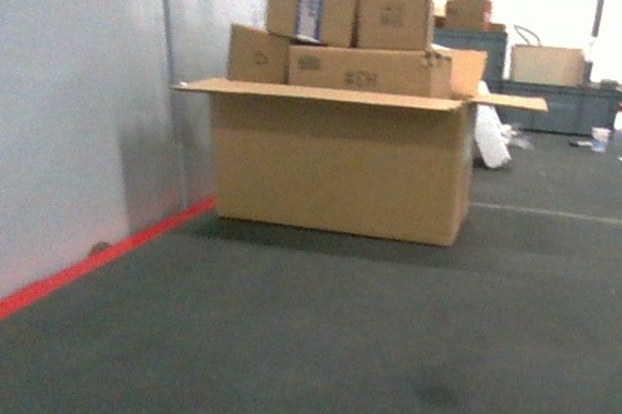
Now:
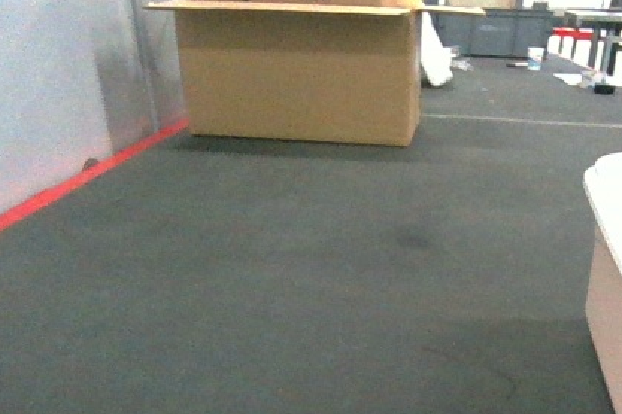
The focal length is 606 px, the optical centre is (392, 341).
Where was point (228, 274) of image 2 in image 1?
out of view
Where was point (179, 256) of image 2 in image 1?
[149, 396]
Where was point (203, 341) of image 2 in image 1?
out of view
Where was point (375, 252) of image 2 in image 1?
[385, 408]
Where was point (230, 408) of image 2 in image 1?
out of view
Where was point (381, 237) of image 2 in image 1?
[397, 383]
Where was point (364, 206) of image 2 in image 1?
[386, 331]
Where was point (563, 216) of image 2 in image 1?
out of view
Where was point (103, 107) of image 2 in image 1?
[122, 188]
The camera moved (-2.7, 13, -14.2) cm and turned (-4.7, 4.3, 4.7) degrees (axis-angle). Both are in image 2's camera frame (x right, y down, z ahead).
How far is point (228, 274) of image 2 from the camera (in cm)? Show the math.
Same point in image 1: out of view, so can't triangulate
Depth by eye: about 68.4 cm
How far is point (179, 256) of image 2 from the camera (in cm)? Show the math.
Same point in image 1: (149, 396)
Lens distortion: small
Without the rotation = (149, 396) rotated by (4.7, -4.3, -4.7) degrees = (100, 369)
Shift in y = 369 - 256 = 113 px
Pixels from centre = 369 - 341 = 28 px
Depth = (focal length * move down - pixels from centre * move ahead) / shift = (606 * 13 - 28 * (-14.2)) / 113 = (7878 - (-397.6)) / 113 = 8275.6 / 113 = 73.2 cm
